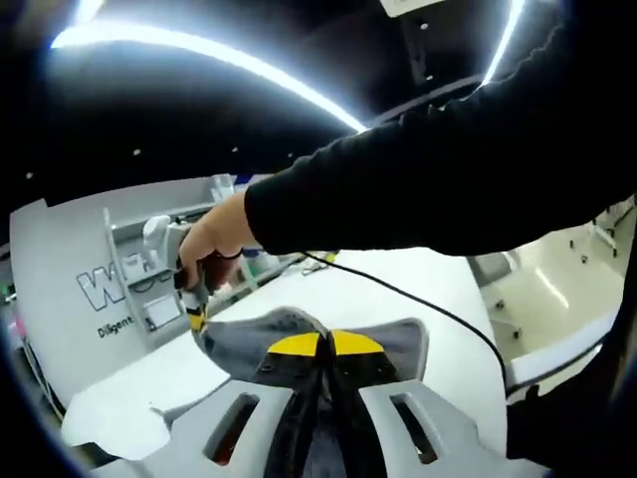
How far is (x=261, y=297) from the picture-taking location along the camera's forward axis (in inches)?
38.58

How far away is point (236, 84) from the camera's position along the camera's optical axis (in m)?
1.860

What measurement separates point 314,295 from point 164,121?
255.0 centimetres

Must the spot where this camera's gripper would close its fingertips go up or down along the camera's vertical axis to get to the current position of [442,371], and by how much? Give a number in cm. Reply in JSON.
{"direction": "down", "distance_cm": 9.2}

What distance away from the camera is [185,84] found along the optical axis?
4.637 feet

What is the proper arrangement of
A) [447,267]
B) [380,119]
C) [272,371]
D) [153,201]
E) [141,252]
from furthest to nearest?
[380,119] > [153,201] > [141,252] > [447,267] > [272,371]

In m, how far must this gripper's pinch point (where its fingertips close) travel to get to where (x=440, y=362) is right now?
0.170

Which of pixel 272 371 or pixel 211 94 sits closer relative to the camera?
pixel 272 371

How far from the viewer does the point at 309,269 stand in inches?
41.76

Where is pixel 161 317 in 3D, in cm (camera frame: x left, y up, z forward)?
(173.2, -85.8, 167.7)

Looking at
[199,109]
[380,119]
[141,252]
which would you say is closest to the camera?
[141,252]

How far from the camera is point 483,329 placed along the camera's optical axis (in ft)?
0.599

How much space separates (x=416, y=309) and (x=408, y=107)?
544.6cm

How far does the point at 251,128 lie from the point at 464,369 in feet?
11.431

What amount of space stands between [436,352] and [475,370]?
0.064m

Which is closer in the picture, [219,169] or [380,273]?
[380,273]

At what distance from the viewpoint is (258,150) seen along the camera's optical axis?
3.530 m

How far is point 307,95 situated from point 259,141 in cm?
138.5

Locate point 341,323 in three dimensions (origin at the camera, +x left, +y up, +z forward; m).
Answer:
(-0.040, -0.169, 0.394)

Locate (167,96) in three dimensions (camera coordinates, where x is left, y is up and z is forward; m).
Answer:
(1.623, 1.491, 1.384)

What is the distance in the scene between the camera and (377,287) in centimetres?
49.6

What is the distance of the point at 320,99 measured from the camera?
8.147 ft

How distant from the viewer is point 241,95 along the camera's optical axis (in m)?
2.075

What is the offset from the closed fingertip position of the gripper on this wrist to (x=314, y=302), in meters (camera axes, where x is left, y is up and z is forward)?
(0.020, -0.138, 0.474)

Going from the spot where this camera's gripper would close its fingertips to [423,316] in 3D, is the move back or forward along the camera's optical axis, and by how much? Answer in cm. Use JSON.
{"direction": "forward", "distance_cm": 16.1}

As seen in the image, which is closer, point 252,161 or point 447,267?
point 447,267

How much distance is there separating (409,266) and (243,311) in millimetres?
694
